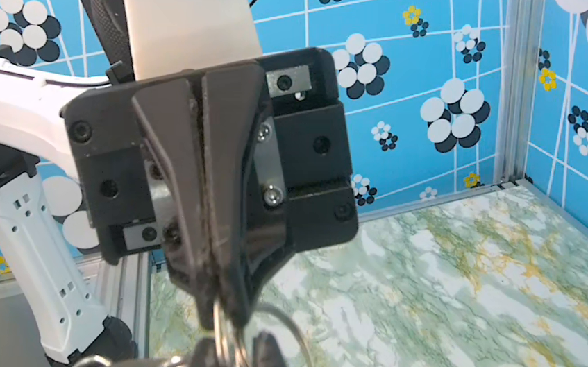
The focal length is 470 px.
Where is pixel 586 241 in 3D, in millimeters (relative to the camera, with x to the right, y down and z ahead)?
(449, 73, 826)

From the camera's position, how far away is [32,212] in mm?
463

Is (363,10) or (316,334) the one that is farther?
(363,10)

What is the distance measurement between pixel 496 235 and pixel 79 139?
80.3cm

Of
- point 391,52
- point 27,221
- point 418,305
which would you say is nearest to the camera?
point 27,221

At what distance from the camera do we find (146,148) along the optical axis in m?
0.15

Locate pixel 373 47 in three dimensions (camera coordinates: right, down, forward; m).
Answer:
(0.138, -0.228, 0.818)

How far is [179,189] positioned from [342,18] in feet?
2.33

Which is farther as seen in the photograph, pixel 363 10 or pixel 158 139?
pixel 363 10

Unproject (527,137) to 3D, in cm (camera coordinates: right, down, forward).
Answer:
(43.7, -9.4, 95.5)

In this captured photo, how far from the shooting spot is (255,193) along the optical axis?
153 mm

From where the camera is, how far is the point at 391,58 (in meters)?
0.84

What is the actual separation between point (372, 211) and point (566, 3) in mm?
481

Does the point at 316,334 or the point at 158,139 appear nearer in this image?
the point at 158,139

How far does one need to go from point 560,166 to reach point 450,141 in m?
0.18

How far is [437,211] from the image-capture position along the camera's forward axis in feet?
2.98

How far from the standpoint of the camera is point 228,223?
0.11 metres

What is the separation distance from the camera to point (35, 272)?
1.542 ft

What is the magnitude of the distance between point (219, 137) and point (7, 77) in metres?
0.33

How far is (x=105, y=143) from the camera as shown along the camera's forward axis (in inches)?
6.47

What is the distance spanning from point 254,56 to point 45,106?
23.3cm

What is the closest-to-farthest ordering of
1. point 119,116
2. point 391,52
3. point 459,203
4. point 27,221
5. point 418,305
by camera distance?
point 119,116
point 27,221
point 418,305
point 391,52
point 459,203

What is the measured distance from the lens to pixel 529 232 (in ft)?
2.80
